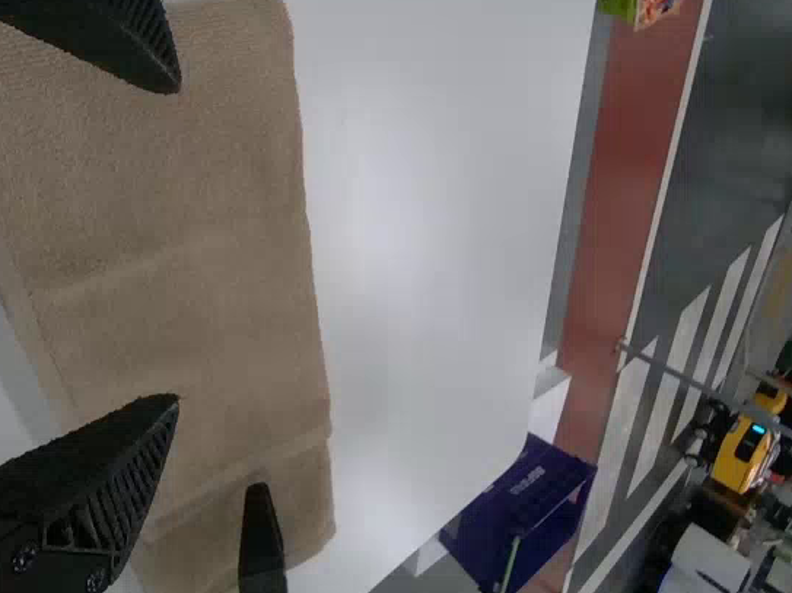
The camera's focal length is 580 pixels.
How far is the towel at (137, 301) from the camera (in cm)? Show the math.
Physical size ≈ 17.7 cm
Edges: (10, 314), (312, 284)
Size in pixels = √((312 − 10)² + (314 − 284)²) = 303 px
Depth = focal length × physical size ÷ size in pixels = 580 × 17.7 ÷ 303 = 33.9 cm
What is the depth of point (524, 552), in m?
2.192
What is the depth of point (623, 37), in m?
2.249
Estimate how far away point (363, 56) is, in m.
0.390
